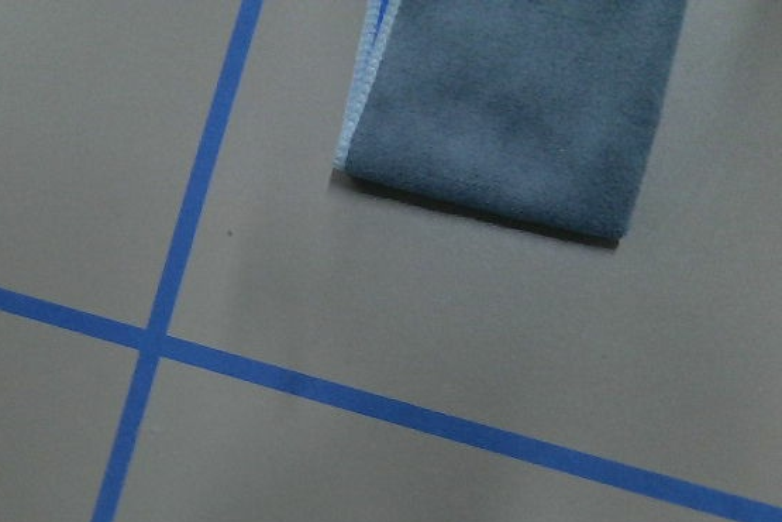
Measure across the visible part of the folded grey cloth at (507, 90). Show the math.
Physical size ≈ 12.8 cm
Opposite edges: (357, 55), (657, 125)
Apparent size = √((657 - 357)² + (125 - 55)²) = 308 px
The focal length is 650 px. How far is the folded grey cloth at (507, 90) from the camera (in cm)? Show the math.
Distance from the camera = focal length × physical size / apparent size = 650 × 12.8 / 308 = 27.0 cm
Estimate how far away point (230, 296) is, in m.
0.290
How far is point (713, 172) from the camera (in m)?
0.267
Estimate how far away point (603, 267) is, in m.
0.270
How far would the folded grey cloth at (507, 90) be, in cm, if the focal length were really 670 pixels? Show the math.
Distance from the camera = focal length × physical size / apparent size = 670 × 12.8 / 308 = 27.8 cm
